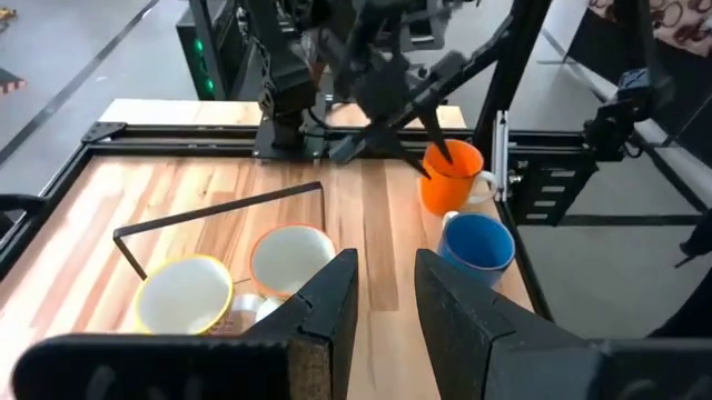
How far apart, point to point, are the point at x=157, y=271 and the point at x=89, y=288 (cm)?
23.6 centimeters

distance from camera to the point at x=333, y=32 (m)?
0.384 meters

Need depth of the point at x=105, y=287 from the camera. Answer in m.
0.490 meters

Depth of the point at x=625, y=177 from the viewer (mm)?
2035 millimeters

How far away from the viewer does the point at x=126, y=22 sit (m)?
3.230 meters

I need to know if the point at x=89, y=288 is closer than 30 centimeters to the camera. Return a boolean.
false

